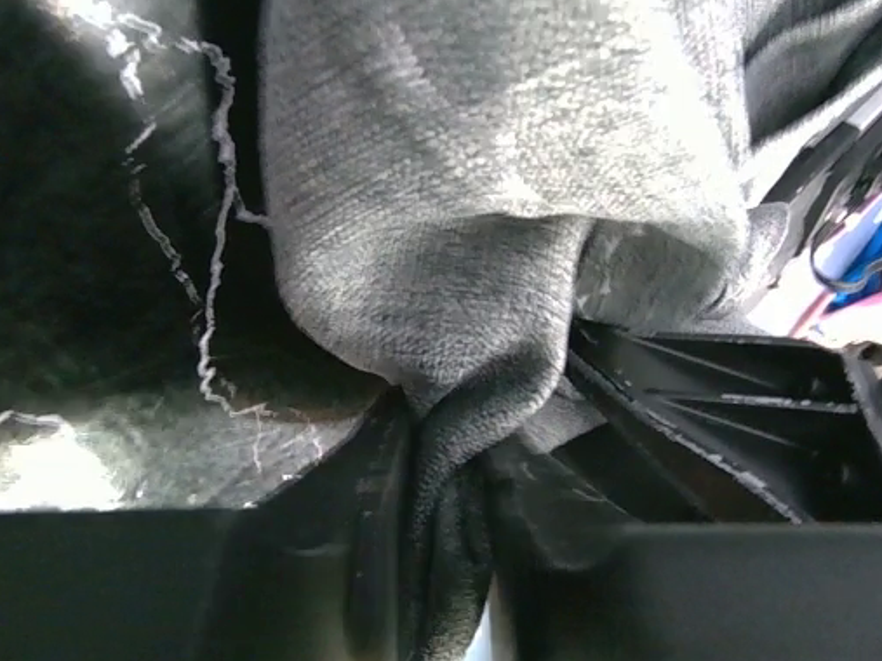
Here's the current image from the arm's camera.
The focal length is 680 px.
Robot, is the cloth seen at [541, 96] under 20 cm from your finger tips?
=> Yes.
